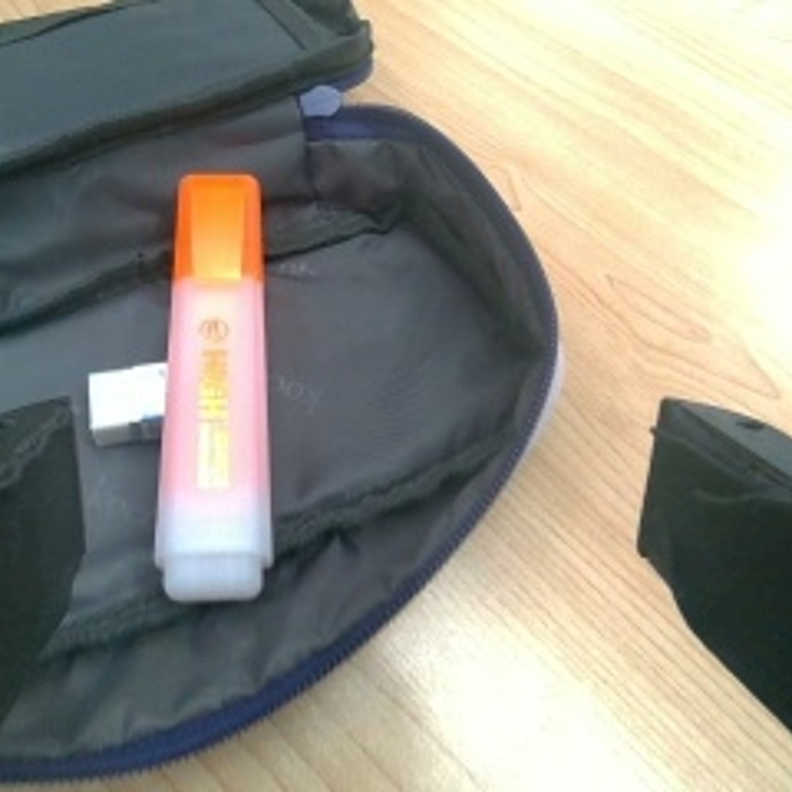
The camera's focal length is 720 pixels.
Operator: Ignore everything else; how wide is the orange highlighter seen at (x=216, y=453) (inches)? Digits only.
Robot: 0.9
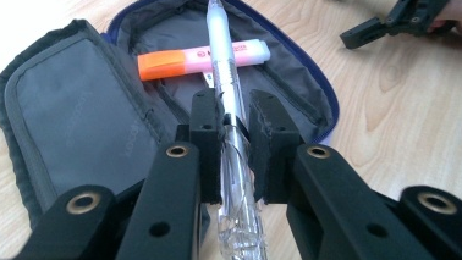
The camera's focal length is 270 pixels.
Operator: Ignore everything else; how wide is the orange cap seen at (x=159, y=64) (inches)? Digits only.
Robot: 0.9
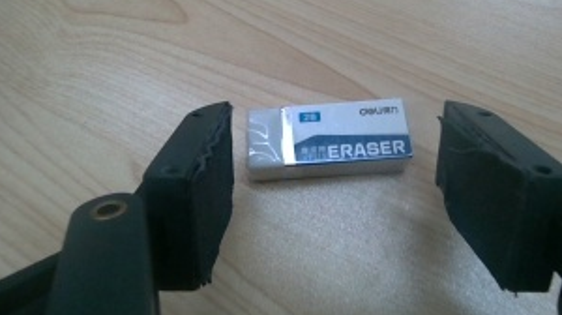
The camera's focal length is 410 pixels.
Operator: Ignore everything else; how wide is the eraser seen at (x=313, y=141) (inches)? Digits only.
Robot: 0.8
